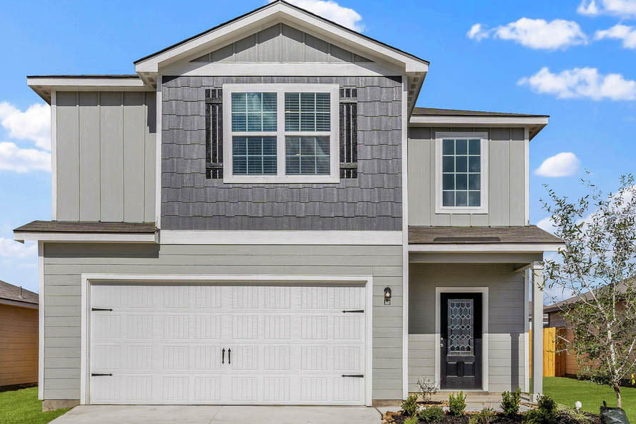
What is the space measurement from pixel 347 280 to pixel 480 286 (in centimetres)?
333

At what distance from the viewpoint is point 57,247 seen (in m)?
10.9

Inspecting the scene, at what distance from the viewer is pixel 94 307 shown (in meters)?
10.9

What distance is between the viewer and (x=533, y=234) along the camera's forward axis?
1229 centimetres

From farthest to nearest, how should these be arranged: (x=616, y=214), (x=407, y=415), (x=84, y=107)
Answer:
(x=84, y=107) → (x=407, y=415) → (x=616, y=214)

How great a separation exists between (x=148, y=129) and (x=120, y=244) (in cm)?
215

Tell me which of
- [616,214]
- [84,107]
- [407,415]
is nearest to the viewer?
[616,214]

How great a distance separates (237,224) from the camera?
36.0ft

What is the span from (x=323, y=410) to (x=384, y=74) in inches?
220

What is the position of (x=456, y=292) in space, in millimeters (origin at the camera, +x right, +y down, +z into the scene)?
(2677, 1554, 12939)

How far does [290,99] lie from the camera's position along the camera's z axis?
11125mm

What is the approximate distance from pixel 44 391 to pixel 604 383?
8.44 metres

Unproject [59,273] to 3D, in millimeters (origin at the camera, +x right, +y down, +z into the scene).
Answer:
(-4290, 1021, 10919)

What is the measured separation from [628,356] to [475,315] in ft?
16.4

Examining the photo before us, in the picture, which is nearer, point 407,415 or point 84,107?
point 407,415

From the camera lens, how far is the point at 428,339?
1280 cm

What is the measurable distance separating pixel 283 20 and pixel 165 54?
2.06 metres

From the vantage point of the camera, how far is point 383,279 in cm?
1096

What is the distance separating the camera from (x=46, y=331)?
10.8 meters

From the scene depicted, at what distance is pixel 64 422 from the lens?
9.62 metres

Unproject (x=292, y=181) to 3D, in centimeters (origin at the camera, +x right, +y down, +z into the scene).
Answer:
(-41, -51, 1098)

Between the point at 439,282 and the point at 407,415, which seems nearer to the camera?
the point at 407,415

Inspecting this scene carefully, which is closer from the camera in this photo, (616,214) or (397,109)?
(616,214)
